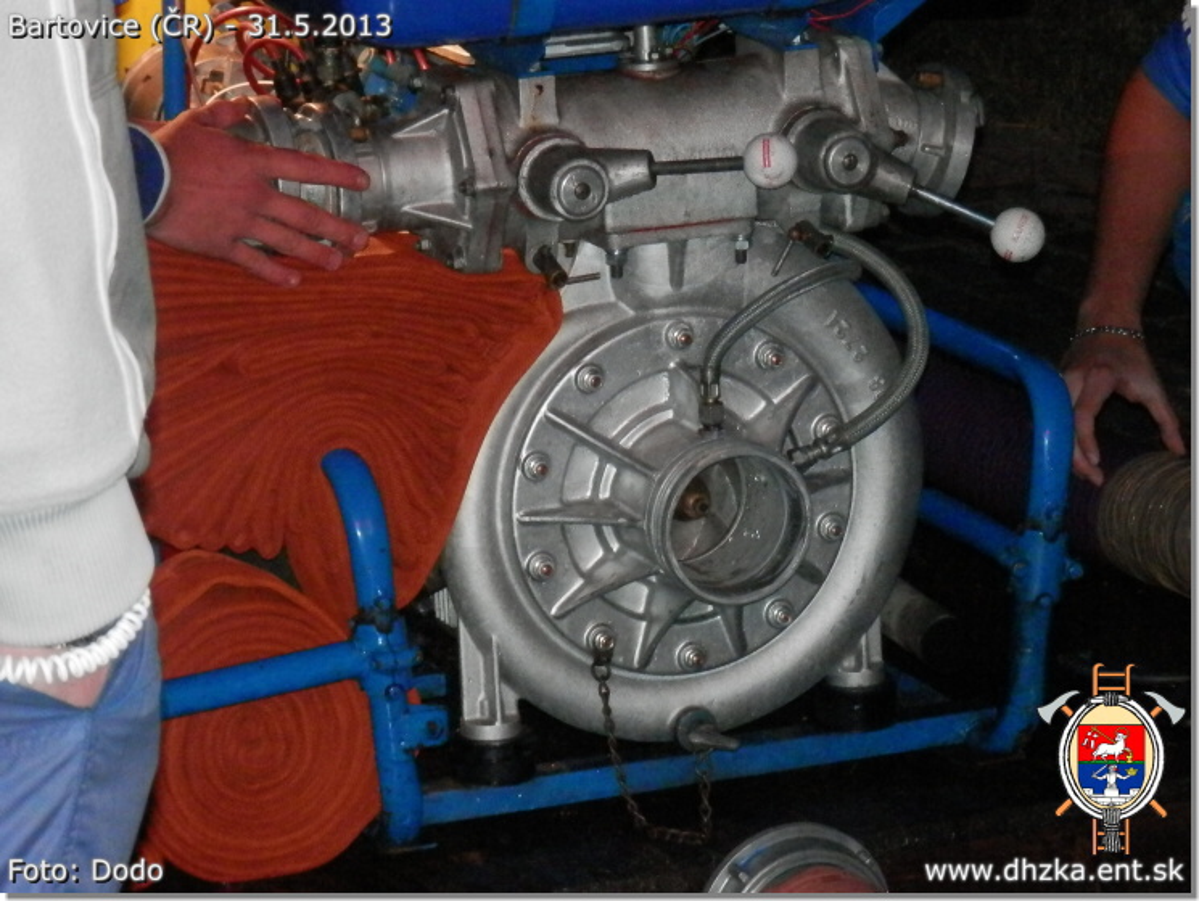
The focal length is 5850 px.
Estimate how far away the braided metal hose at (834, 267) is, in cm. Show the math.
Edge pixels: (847, 234), (704, 430)
Physical span ~ 19.7 cm
Apparent span = sqrt((847 - 704)**2 + (430 - 234)**2) = 243 px
Distance from the camera = focal length * physical span / apparent span = 5850 * 19.7 / 243 = 474.3 cm
